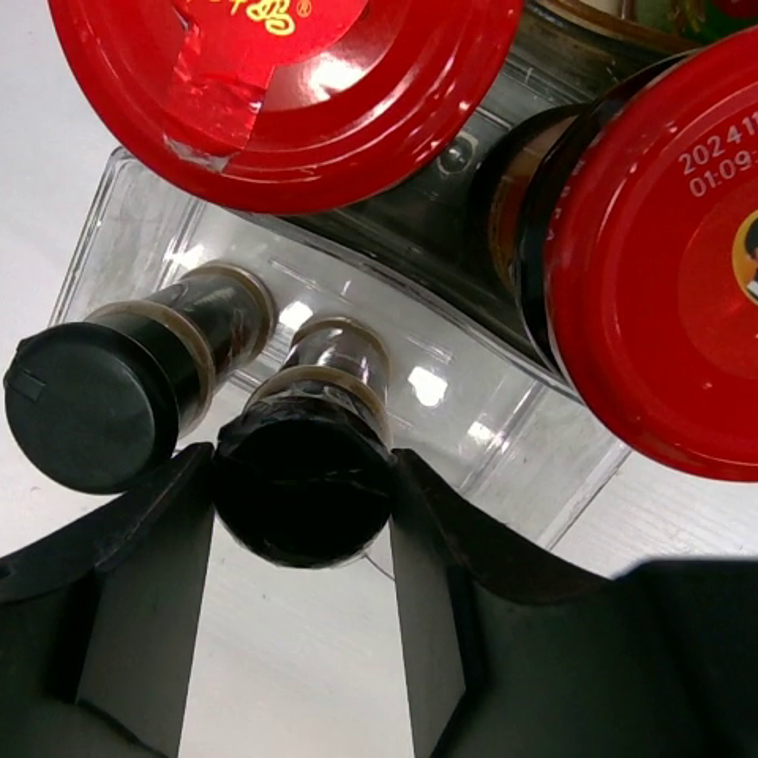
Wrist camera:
| fingertip-to-red-lidded jar at pixel (267, 106) distance | 86 mm |
